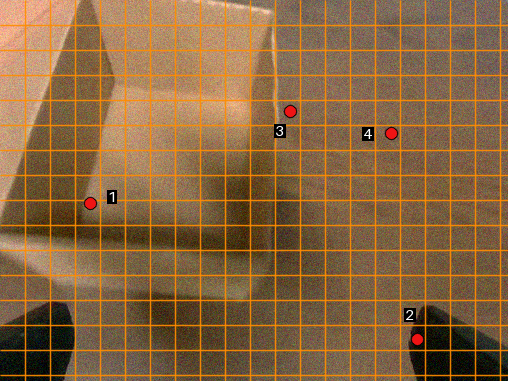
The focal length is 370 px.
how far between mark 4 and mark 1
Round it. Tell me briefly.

Somewhere around 0.29 m.

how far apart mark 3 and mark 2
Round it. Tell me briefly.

~0.29 m

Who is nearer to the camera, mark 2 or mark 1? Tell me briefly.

Mark 2, by the look of it.

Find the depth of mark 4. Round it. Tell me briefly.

0.37 m or so.

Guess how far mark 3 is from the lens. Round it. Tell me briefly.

0.36 m.

